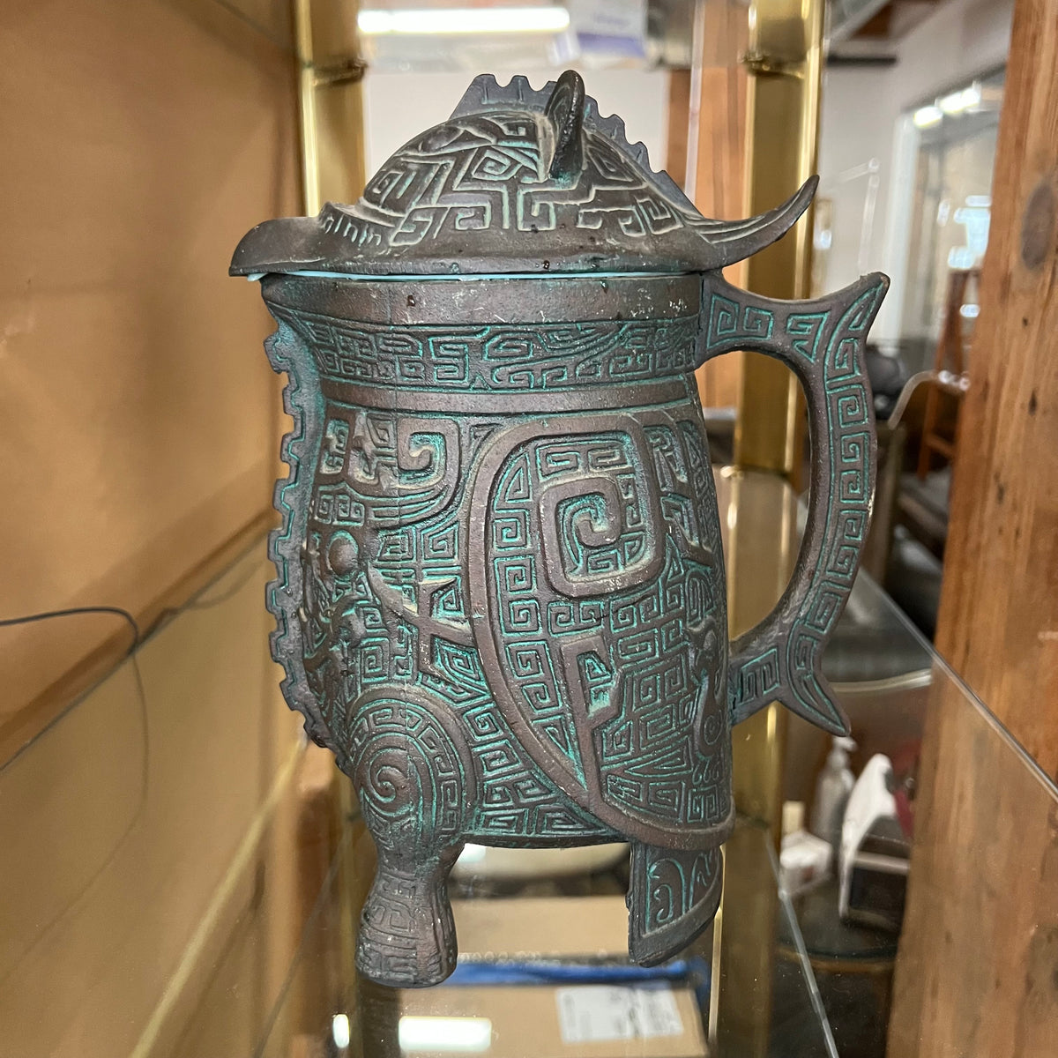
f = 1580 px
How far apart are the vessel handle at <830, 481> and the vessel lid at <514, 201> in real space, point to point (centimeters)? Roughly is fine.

~12 cm

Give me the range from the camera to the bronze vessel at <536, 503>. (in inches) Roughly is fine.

The camera is 16 in from the bronze vessel at <536, 503>.

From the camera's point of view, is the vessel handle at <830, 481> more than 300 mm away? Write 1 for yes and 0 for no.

1

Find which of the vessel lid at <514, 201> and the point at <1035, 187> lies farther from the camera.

The point at <1035, 187> is further.

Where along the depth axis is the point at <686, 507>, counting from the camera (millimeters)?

It's 426 mm away.

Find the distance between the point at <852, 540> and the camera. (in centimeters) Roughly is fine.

Roughly 45 cm from the viewpoint.

